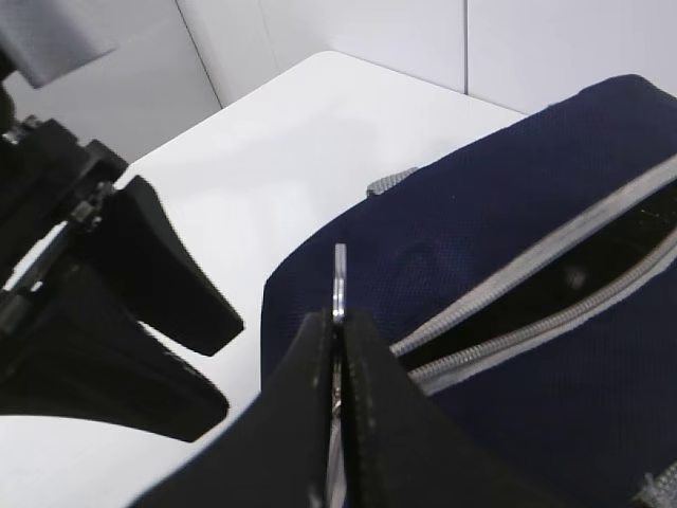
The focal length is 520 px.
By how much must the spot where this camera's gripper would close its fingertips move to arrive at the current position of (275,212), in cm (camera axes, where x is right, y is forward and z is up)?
(-6.9, 43.8, 4.9)

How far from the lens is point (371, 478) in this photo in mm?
61

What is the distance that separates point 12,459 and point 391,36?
61.1 cm

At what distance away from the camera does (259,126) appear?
692 millimetres

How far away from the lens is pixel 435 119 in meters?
0.623

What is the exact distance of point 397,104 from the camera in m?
0.662

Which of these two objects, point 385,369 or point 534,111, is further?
point 534,111

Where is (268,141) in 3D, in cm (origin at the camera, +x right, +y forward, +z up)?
(-9.2, 66.3, 11.9)

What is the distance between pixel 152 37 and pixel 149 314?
1037 millimetres

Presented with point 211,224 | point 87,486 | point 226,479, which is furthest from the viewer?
point 211,224

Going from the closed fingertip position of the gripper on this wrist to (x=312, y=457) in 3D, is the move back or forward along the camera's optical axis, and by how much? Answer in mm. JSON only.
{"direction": "back", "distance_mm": 55}

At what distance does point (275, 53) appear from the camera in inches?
37.32

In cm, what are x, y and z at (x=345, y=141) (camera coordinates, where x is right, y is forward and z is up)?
(0.6, 63.1, 11.3)

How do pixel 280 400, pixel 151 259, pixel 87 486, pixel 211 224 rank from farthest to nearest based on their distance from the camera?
1. pixel 211 224
2. pixel 87 486
3. pixel 151 259
4. pixel 280 400

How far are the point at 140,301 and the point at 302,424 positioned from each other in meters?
0.151

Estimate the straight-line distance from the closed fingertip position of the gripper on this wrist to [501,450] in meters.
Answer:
0.093

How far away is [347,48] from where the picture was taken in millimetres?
779

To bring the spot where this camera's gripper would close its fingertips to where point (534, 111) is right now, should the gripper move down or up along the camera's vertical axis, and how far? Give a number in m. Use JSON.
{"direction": "up", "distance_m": 0.163}

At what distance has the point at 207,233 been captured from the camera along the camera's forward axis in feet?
1.784

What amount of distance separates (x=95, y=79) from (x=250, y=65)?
30.2 cm

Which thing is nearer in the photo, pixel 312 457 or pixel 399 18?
pixel 312 457

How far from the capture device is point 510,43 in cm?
55.4

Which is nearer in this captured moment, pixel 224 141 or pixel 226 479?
pixel 226 479

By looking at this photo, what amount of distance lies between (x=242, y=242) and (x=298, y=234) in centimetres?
5.7

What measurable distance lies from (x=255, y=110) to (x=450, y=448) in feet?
2.293

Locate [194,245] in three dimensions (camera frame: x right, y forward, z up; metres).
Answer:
(-0.151, 0.537, -0.011)

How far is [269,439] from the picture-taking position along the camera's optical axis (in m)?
0.070
